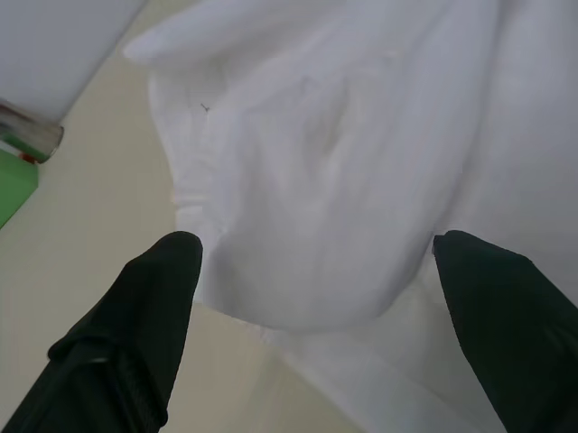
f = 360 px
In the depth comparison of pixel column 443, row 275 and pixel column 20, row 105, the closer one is pixel column 443, row 275.
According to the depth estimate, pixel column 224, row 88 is 225 millimetres from the camera.
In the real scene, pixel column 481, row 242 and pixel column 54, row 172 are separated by 452 millimetres, point to point.
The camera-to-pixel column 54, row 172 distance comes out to 404 millimetres.
